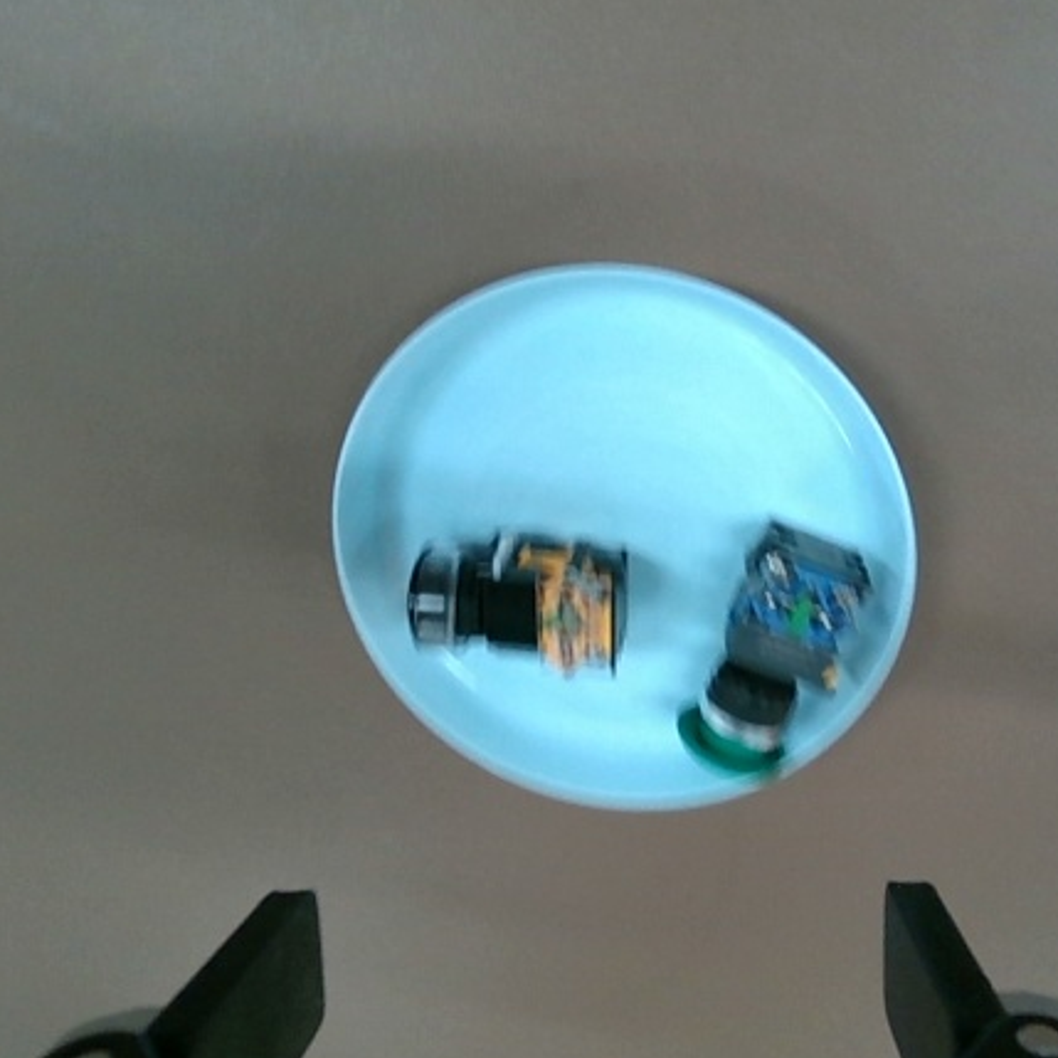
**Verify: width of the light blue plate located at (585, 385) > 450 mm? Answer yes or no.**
no

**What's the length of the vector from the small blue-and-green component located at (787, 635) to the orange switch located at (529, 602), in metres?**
around 0.080 m

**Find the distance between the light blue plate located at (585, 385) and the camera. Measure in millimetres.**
around 296 mm

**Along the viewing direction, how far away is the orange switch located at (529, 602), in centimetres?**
around 29.7 cm

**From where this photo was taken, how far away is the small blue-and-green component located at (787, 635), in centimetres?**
around 29.2 cm

